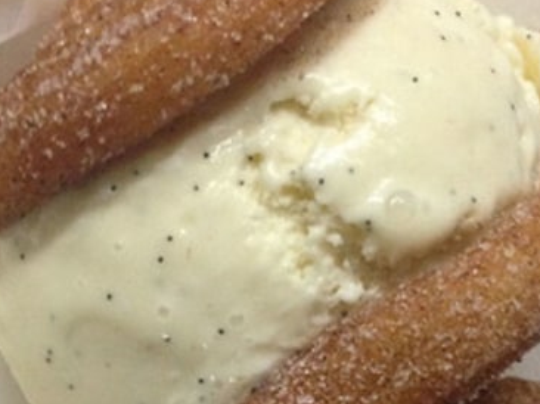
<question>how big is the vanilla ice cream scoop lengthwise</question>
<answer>About 0.083m.</answer>
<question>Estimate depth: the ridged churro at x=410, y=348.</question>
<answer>The depth is 0.251m.</answer>
